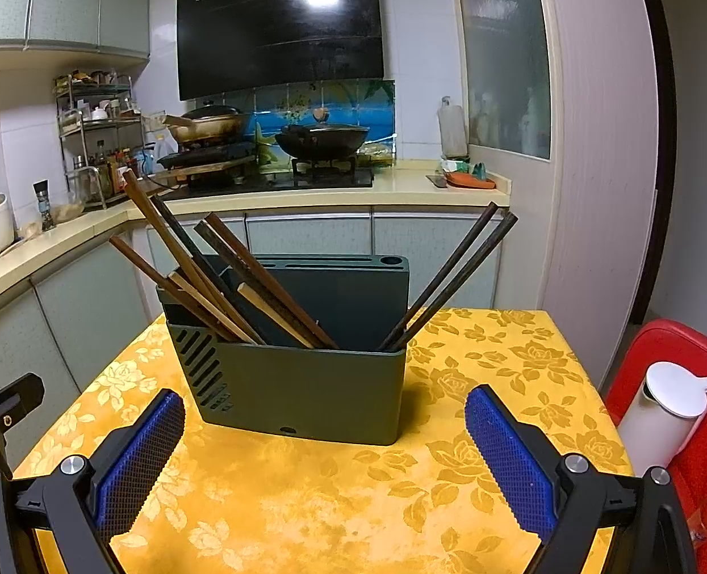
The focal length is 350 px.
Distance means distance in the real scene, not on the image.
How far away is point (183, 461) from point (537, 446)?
0.324m

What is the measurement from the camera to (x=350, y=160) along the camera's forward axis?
116.3cm

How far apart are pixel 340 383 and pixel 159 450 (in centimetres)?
20.3

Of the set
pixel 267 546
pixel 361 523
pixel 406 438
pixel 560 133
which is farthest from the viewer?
pixel 560 133

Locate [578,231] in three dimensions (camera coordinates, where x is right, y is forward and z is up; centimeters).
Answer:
(50.1, 65.1, 12.4)

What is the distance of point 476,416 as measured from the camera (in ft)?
0.343

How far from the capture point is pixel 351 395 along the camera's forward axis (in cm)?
28.4

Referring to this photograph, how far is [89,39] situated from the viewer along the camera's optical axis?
78.6cm

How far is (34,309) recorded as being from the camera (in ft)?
1.959

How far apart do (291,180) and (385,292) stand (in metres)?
0.938

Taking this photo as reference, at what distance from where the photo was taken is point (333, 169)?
3.891 feet

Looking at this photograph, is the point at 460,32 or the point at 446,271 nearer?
the point at 446,271

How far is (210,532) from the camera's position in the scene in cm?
21.6

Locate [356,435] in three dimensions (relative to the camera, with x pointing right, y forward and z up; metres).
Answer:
(0.005, 0.307, -0.139)

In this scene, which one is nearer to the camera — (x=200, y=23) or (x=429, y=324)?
(x=429, y=324)

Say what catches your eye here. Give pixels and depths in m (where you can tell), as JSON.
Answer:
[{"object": "dark green plastic utensil holder", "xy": [305, 394], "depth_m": 0.290}, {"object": "white lidded jug", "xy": [669, 411]}, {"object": "worktop", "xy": [328, 536], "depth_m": 0.223}, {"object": "brown wooden chopsticks", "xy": [209, 286], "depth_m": 0.252}]

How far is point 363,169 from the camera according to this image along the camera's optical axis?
1319 mm

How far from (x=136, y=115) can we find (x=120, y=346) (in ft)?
3.412
